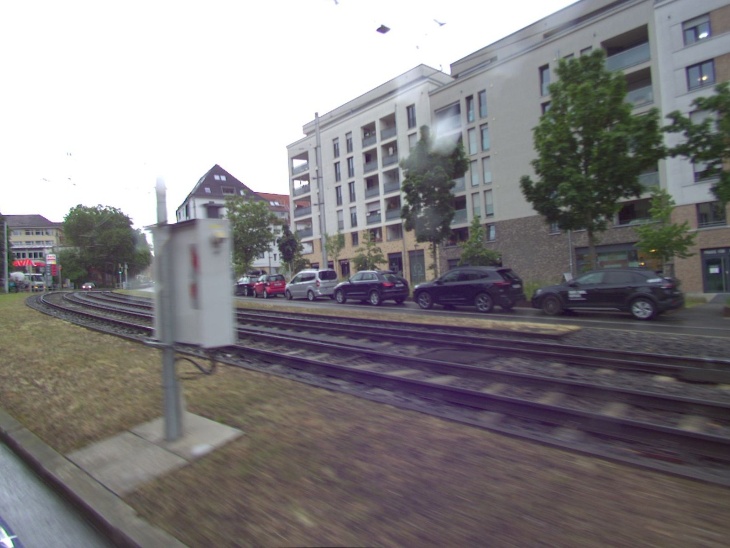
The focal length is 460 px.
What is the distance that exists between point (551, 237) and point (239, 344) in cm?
3280

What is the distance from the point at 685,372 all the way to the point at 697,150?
12.1m

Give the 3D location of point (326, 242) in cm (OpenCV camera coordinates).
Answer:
(-251, -200, 2941)

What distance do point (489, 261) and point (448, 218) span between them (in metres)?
11.7

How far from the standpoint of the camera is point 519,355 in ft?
24.8

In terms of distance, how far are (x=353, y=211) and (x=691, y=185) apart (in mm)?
31968

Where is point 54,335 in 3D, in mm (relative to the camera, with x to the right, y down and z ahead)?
(-7164, 1371, 10003)

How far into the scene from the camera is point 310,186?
59.0m

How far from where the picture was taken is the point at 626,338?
972 centimetres

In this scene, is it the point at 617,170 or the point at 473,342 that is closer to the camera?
the point at 473,342

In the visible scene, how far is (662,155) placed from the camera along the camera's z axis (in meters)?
15.9

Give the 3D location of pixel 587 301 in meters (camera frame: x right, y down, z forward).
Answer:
(6.93, 0.83, 14.83)

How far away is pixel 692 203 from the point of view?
30.7 meters

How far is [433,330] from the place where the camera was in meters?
11.4

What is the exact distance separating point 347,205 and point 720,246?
3461 centimetres

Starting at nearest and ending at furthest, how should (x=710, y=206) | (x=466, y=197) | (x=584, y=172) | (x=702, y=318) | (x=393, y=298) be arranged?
(x=702, y=318), (x=584, y=172), (x=393, y=298), (x=710, y=206), (x=466, y=197)

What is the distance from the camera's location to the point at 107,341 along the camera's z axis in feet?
28.3

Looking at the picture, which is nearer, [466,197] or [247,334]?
[247,334]

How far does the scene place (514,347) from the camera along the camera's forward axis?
30.1 ft

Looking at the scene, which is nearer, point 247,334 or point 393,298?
point 247,334

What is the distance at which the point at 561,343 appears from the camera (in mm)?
9452

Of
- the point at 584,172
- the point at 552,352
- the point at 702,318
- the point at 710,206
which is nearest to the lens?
the point at 552,352

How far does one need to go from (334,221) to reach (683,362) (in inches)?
1953
